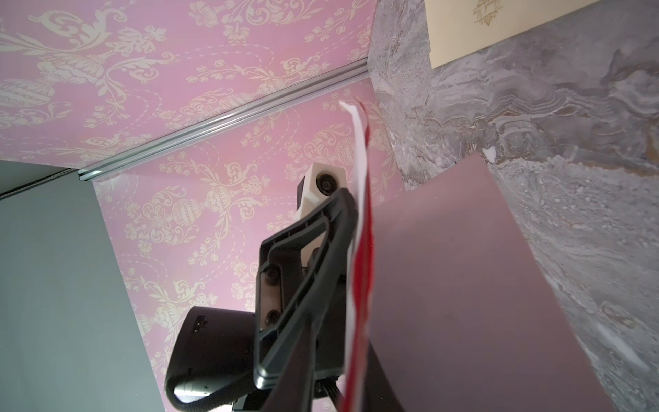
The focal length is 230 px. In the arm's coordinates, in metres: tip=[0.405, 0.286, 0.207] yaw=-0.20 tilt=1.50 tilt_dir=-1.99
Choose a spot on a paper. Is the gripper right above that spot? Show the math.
Paper: at (361, 220)
Where the gripper would land: (331, 333)
Gap right in the image: about -0.039 m, ignoring height (the point only appears right of the landing spot because of the viewpoint)
Gap up in the image: about -0.004 m
Image right, in the arm's axes = (cos(yaw), sin(yaw)) = (cos(-0.20), sin(-0.20)) = (0.980, -0.199)
Image up, in the arm's axes = (-sin(yaw), cos(yaw)) = (0.199, 0.980)
Move = gap right * image right + gap up * image up = -0.039 * (0.980, -0.199) + (-0.004) * (0.199, 0.980) = (-0.039, 0.004) m
New position = tip + move = (0.405, 0.286) + (-0.039, 0.004) = (0.366, 0.290) m
Distance to move = sqrt((-0.039)^2 + 0.004^2) = 0.039 m
Lined up (within 0.02 m)? 0.039 >= 0.02, so no
